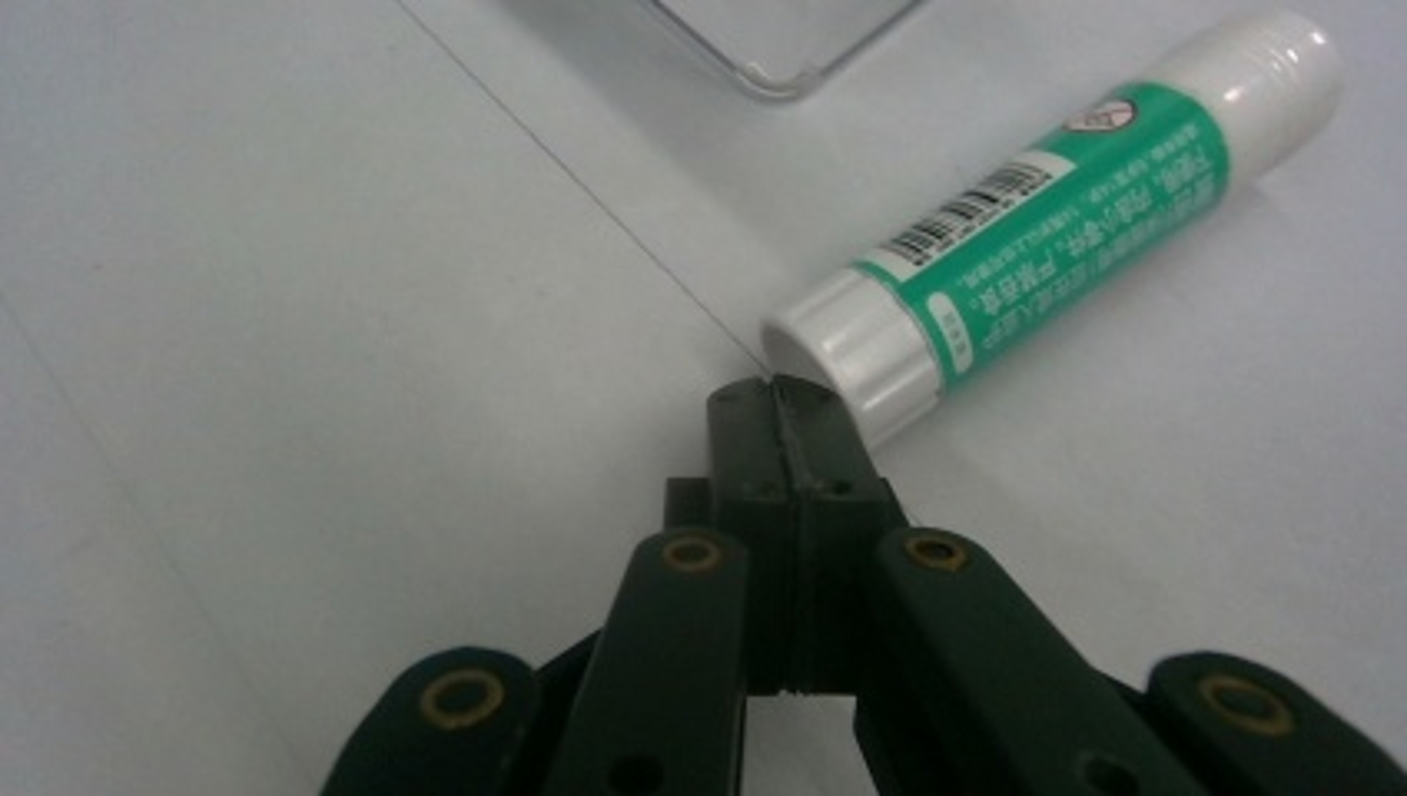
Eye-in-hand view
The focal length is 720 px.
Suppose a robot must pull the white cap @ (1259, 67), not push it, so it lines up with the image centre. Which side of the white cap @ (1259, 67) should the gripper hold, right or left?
left

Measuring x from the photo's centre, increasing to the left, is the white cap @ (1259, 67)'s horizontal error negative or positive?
negative

